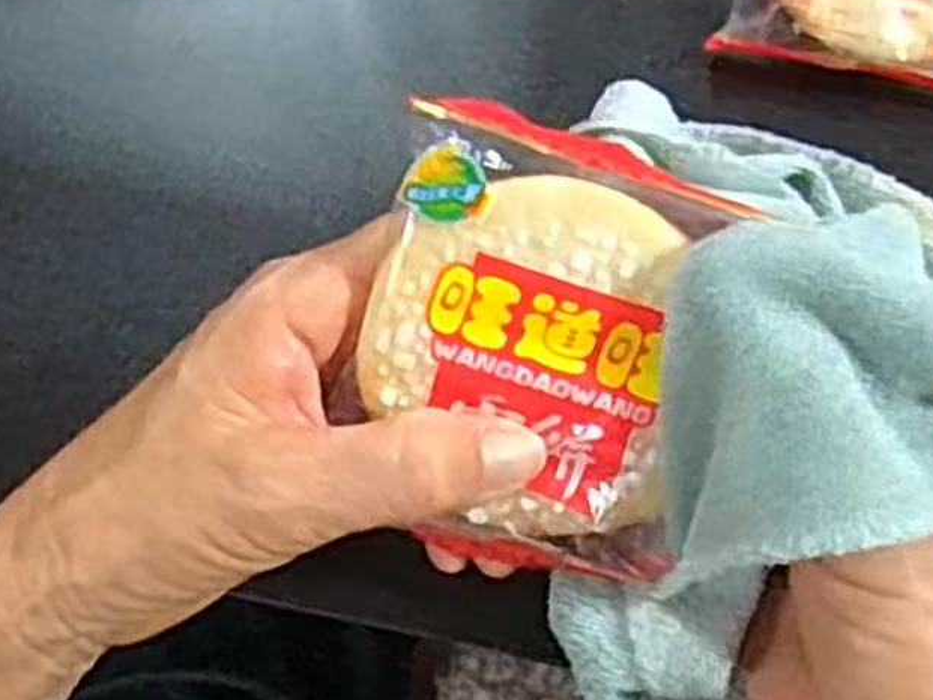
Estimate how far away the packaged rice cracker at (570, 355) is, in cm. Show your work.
Edge pixels: (592, 134), (478, 561)
Physical size ≈ 9.3 cm
Apparent size = √((592 - 478)² + (561 - 134)²) = 442 px
Focal length ≈ 1200 px
Distance = focal length × physical size / apparent size = 1200 × 9.3 / 442 = 25.2 cm
